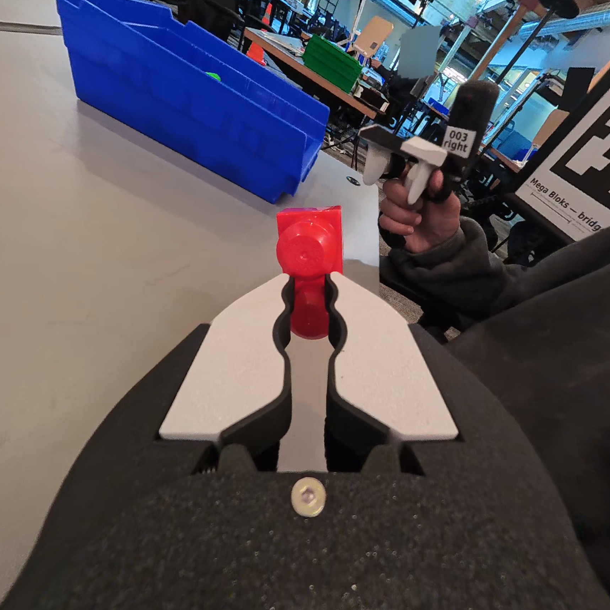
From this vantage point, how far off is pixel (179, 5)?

It's 256.6 cm away.

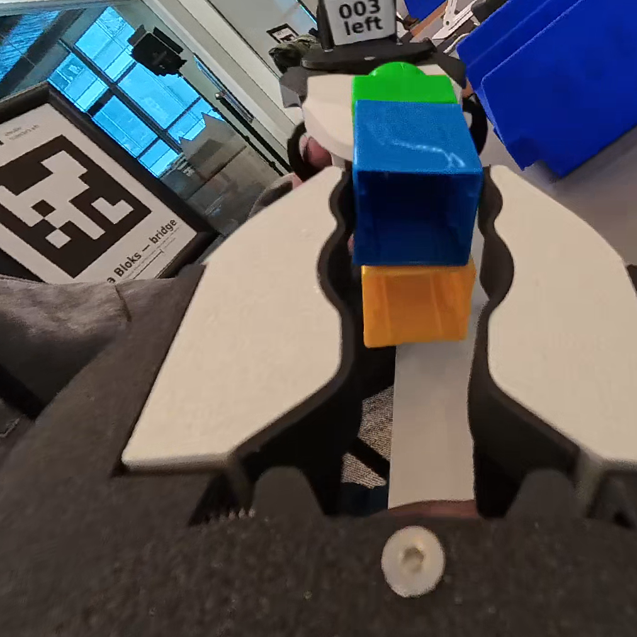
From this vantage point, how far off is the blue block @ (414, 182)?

It's 12.3 cm away.

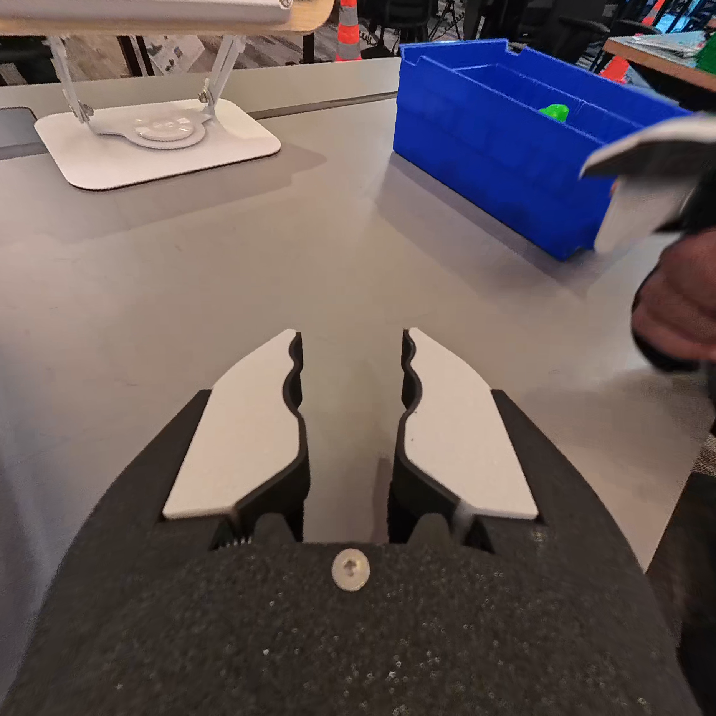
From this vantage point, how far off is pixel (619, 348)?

It's 26.9 cm away.

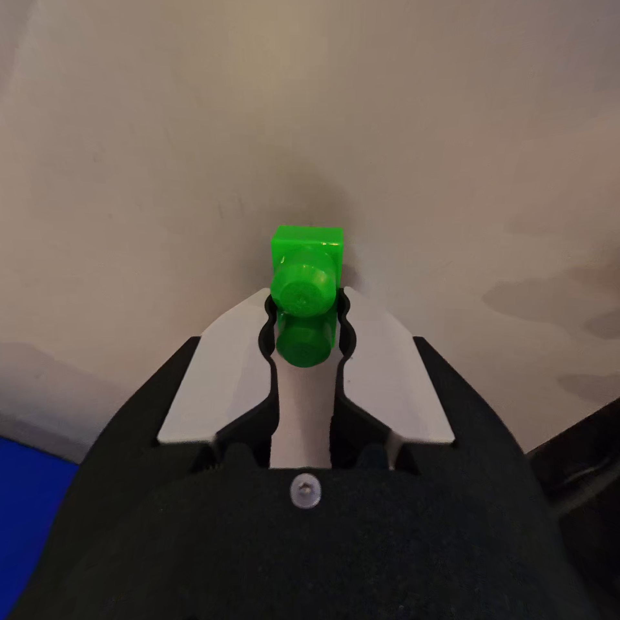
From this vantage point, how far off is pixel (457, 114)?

It's 12.6 cm away.

